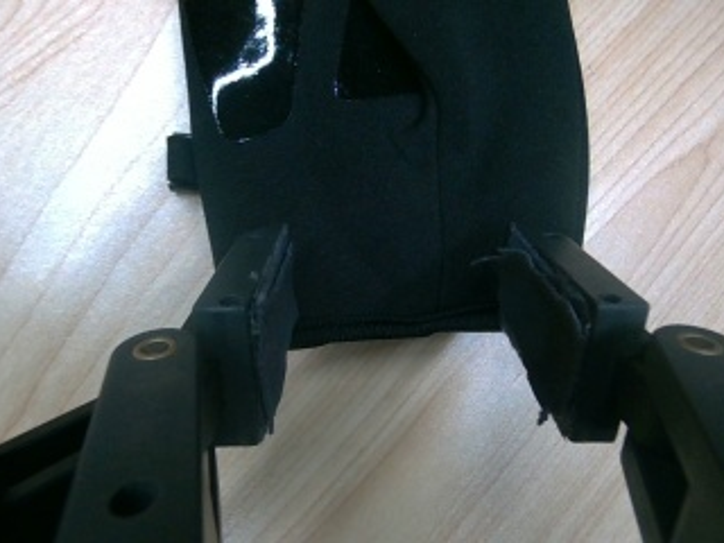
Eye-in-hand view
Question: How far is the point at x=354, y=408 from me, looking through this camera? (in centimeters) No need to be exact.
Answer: 12 centimeters.

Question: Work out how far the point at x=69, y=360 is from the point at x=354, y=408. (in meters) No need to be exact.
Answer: Somewhere around 0.07 meters.

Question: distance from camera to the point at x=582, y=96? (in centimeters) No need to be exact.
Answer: About 11 centimeters.

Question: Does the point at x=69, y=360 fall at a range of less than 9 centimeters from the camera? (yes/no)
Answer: no

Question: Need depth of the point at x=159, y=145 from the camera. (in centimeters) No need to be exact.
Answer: Approximately 12 centimeters.

